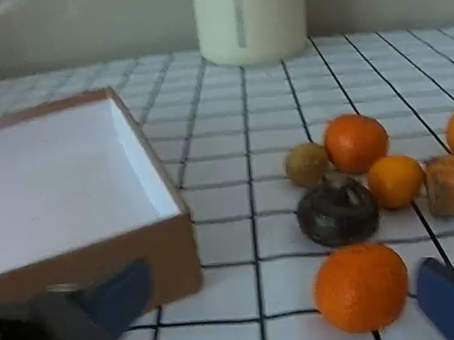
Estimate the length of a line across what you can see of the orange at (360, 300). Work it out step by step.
Actual size ≈ 3.7 cm
Opposite edges: (360, 243), (360, 333)
Apparent size = 333 - 243 = 90 px
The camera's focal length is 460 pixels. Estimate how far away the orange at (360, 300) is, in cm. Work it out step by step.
Depth = focal length · actual size / apparent size = 460 · 3.7 / 90 = 18.9 cm
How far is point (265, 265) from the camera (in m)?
0.23
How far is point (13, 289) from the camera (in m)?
0.16
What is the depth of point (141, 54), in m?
0.64
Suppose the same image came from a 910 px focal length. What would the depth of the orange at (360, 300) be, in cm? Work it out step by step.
Depth = focal length · actual size / apparent size = 910 · 3.7 / 90 = 37.4 cm
